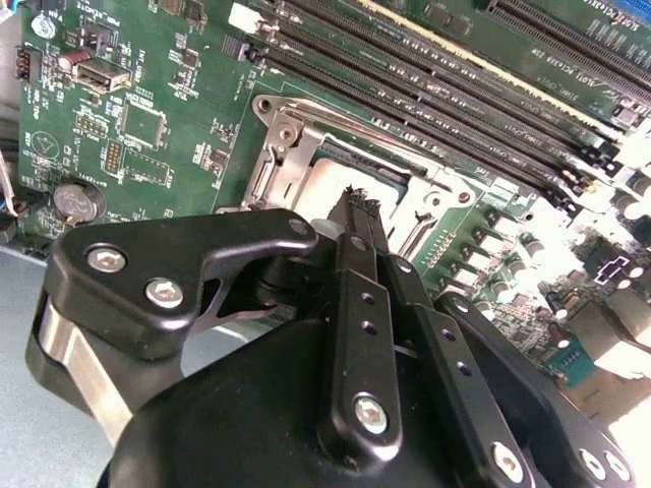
Q: Judging from the image, how far is the spot at pixel (493, 31) from the spot at pixel (28, 197)? Give it in cm. Roughly is fine. Answer in JSON.
A: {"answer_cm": 21}
Q: Is the separation between the spot at pixel (493, 31) and the camera under 30 centimetres? Answer in JSON.
A: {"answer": true}
Q: I'm wondering how far the spot at pixel (154, 244) is from the spot at pixel (365, 295). Give it in cm. Roughly is fine. Answer in JSON.
A: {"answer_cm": 5}
Q: What depth does the camera see the spot at pixel (365, 295) at? Give it in cm. Roughly is fine. Answer in JSON.
A: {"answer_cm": 9}
Q: What's the camera's distance to the spot at pixel (338, 245)? Give it in cm. Roughly is fine. Answer in JSON.
A: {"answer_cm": 12}
Q: Which lies at a shorter distance from the camera: the spot at pixel (28, 197) or the spot at pixel (209, 28)? Answer in JSON.
A: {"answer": "spot at pixel (209, 28)"}
Q: closer to camera: the spot at pixel (154, 244) or the spot at pixel (554, 332)? Answer in JSON.
A: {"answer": "spot at pixel (154, 244)"}
Q: If you stretched a string from the spot at pixel (209, 28) straight to the spot at pixel (338, 245), how long would it be? Give it in cm. Roughly is fine. Answer in JSON.
A: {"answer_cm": 10}
